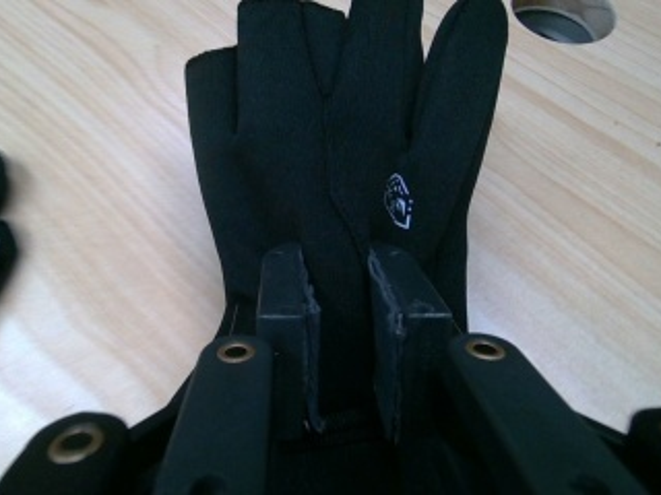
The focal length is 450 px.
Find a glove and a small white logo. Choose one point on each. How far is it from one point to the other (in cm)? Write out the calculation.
Glove: pixel (341, 128), depth ≈ 10.9 cm
Small white logo: pixel (395, 199), depth ≈ 11.2 cm
Gap in the image plane ≈ 2.2 cm
Depth gap = 11.2 − 10.9 = 0.3 cm
Total distance = √(gap in the image plane² + depth gap²) = √(2.2² + 0.3²) = 2.2 cm
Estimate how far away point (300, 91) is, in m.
0.109
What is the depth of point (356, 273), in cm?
10.3
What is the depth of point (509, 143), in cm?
18.6
